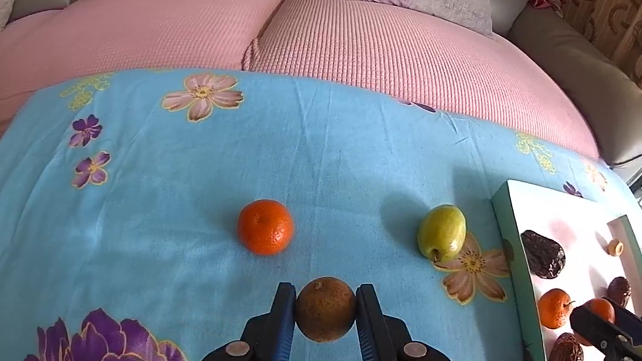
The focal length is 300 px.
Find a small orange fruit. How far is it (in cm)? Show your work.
Location: (266, 226)
Opposite edges: (237, 227), (294, 227)
Size in pixels = 294 - 237 = 57 px
Actual size ≈ 3.9 cm
Depth = focal length · actual size / size in pixels = 300 · 3.9 / 57 = 20.5 cm
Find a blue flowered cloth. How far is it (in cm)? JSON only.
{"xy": [93, 255], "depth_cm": 18.0}
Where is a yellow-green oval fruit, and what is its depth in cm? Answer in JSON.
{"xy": [441, 233], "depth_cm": 21.6}
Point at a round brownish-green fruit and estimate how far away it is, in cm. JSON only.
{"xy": [326, 301], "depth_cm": 11.1}
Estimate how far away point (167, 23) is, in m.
0.40
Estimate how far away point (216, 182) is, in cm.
23.7
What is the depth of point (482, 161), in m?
0.31
